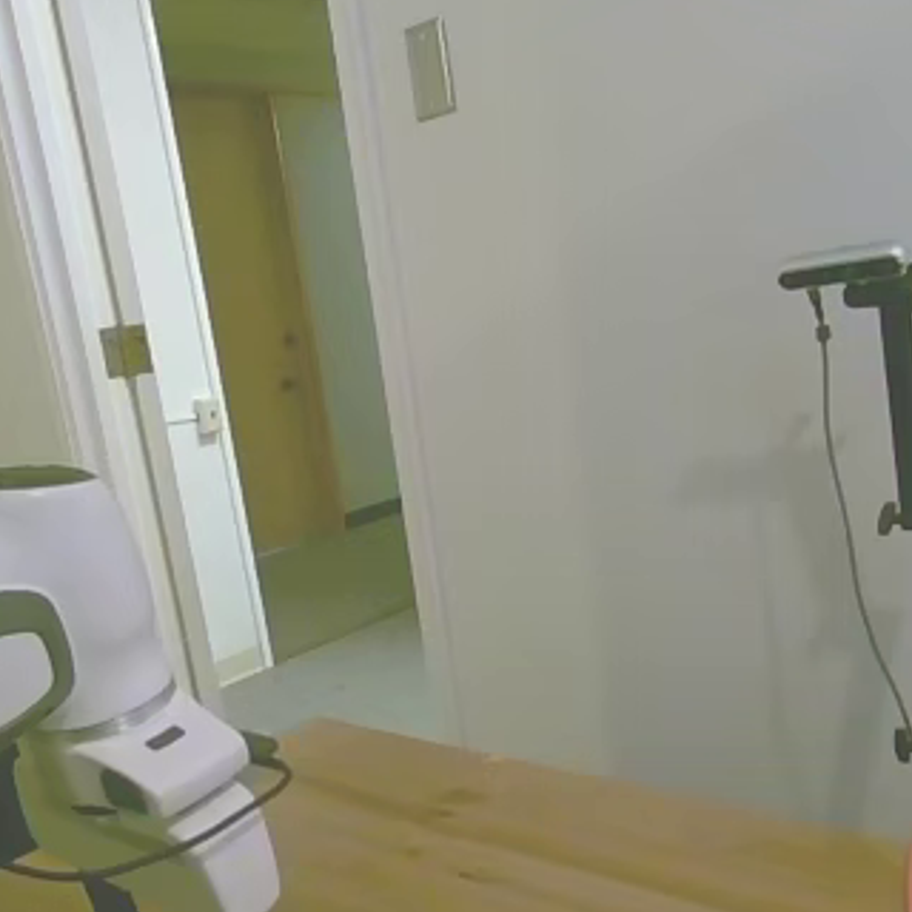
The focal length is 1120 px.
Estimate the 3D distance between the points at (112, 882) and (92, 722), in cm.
16.0
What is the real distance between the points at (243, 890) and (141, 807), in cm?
7.1
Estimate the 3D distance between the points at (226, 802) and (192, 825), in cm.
2.3
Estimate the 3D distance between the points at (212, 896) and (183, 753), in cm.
7.9
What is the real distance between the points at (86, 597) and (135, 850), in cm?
15.9
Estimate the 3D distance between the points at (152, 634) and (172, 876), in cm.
13.5
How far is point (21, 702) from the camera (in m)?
0.535
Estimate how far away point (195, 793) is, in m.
0.583
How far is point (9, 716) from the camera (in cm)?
53.3
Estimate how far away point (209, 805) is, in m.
0.596
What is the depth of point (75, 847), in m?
0.684
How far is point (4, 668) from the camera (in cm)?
52.7
